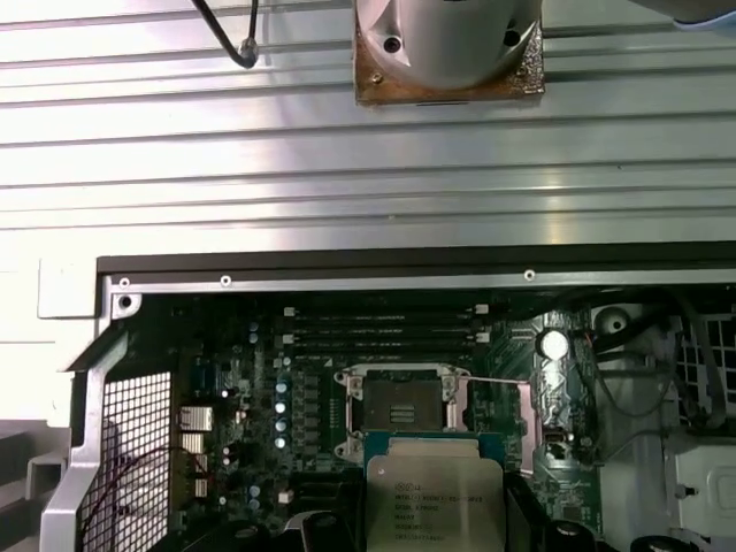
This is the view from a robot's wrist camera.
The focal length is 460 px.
Is the surface at <215, 421> further back in the scene than the surface at <349, 257>? Format: JSON

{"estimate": true}

Can you estimate how far the motherboard at <289, 390> is from the surface at <534, 526> (cm)? Format: JSON

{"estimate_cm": 26.5}

I'm checking: the surface at <121, 490> further than 40 centimeters from the camera? Format: JSON

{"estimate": false}

Tell me the distance from the viewpoint to the surface at <534, 526>. Answer in cm. Format: JSON

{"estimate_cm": 10.5}

